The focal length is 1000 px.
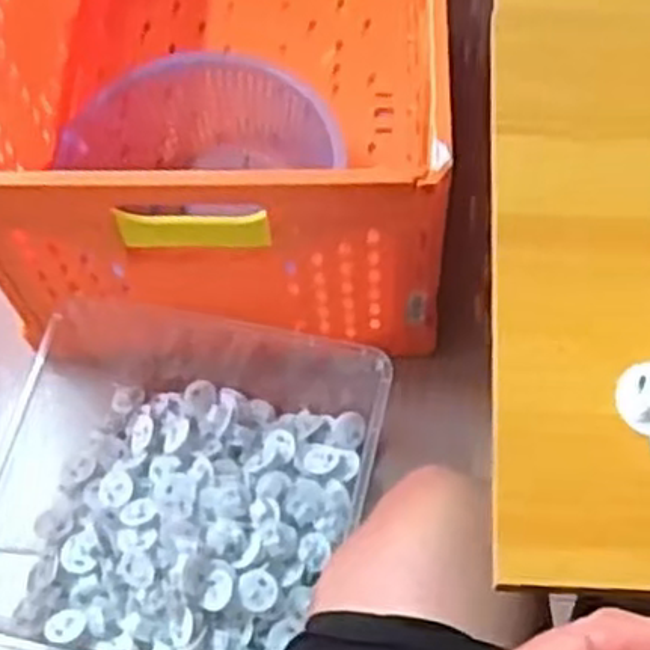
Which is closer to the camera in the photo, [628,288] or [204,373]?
[628,288]

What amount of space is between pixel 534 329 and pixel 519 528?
0.300ft

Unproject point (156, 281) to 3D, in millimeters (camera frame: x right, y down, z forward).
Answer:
(-146, -37, 878)

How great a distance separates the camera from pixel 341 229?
31.03 inches

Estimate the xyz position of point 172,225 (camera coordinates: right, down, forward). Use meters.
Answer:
(-0.118, -0.077, 0.788)

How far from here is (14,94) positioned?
93.3 centimetres

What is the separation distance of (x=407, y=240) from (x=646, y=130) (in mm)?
318

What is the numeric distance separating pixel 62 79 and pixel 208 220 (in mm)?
402

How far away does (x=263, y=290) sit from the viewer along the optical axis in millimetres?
876

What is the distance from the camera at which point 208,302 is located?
90.8cm

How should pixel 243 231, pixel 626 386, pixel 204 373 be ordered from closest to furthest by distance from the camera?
pixel 626 386 < pixel 243 231 < pixel 204 373

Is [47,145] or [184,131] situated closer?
[47,145]

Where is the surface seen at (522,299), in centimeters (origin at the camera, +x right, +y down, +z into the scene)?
(8.8, -1.1, 44.7)

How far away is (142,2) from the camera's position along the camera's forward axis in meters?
1.207

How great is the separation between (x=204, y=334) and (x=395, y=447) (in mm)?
213

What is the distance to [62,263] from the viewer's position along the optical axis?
83.9cm

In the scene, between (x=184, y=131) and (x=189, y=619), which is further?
(x=184, y=131)

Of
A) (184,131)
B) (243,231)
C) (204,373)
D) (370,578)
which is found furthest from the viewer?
(184,131)

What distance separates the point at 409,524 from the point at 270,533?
35.3cm

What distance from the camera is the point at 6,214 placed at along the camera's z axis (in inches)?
31.00

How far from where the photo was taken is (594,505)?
39.7 centimetres

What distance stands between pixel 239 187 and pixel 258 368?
228 mm

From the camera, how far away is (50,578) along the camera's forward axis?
85.9cm
